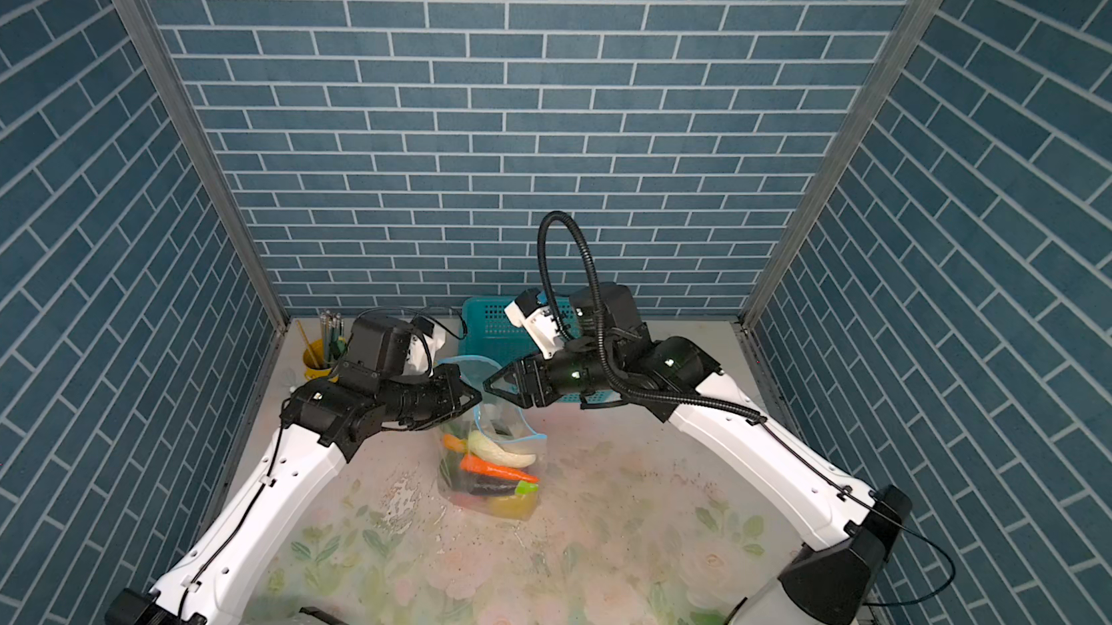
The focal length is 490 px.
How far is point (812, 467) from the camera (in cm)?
45.3
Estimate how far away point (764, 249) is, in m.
1.13
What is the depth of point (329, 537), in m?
0.89
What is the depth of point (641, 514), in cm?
92.2
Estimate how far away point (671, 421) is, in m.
0.52
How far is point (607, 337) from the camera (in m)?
0.54
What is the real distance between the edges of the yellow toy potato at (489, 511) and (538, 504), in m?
0.09
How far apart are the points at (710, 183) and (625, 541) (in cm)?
72.2
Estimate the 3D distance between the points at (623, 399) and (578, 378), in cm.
8.1
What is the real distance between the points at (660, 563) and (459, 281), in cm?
74.7
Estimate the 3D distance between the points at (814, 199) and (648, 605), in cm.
84.8
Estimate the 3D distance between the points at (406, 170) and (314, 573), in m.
0.76
